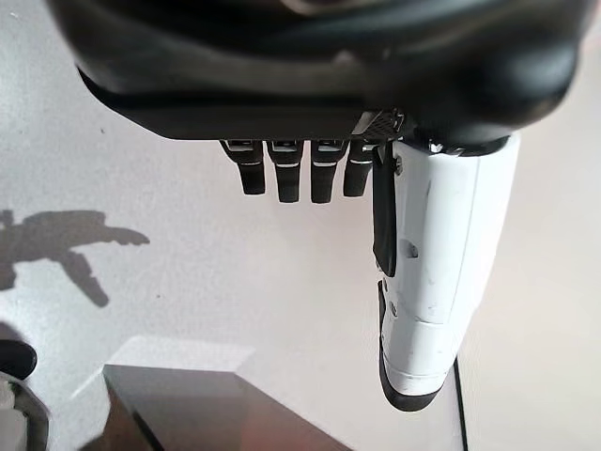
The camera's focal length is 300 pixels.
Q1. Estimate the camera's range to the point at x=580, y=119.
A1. Close to 1.347m.

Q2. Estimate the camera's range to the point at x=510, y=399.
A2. Close to 1.359m.

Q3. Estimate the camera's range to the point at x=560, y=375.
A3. Close to 1.272m.

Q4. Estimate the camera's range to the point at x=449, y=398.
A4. Close to 1.445m.

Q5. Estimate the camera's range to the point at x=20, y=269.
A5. Close to 0.439m.

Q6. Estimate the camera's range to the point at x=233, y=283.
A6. Close to 0.701m.

